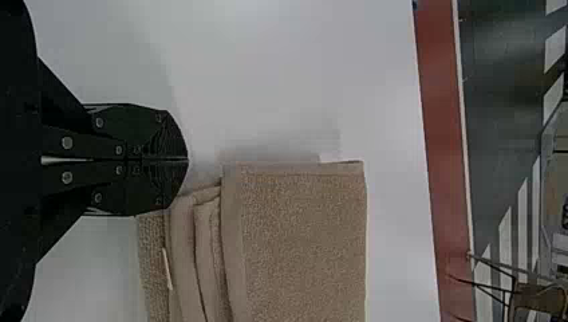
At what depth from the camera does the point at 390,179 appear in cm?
41.3

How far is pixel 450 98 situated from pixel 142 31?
2.863 m

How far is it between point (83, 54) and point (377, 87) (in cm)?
31.4

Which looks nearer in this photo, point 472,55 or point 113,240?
point 113,240

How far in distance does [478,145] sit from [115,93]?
3696 mm

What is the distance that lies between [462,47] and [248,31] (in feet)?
10.047

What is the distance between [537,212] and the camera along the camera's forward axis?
554.1 cm

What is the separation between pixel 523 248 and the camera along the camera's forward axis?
4.942m

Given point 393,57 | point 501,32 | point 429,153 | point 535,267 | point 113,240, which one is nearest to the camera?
point 113,240

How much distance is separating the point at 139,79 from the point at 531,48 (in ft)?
19.438

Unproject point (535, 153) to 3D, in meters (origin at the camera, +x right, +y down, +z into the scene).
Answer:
(4.491, -0.112, 5.136)

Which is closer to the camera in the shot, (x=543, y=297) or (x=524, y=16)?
(x=543, y=297)

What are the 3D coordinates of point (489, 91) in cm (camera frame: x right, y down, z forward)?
(232.1, -76.7, 324.6)

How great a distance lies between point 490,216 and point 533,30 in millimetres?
3026

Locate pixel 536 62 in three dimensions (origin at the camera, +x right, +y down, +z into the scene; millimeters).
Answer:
(4100, -1583, 4668)

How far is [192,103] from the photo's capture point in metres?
0.222

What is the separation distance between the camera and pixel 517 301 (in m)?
2.700

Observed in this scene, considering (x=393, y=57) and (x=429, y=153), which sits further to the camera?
(x=429, y=153)

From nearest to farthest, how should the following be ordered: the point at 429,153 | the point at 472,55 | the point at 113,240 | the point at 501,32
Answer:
1. the point at 113,240
2. the point at 429,153
3. the point at 472,55
4. the point at 501,32

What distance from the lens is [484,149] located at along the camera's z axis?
325.6 cm

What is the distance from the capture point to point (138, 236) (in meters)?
0.205

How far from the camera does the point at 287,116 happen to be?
0.931 ft

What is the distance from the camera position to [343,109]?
336mm
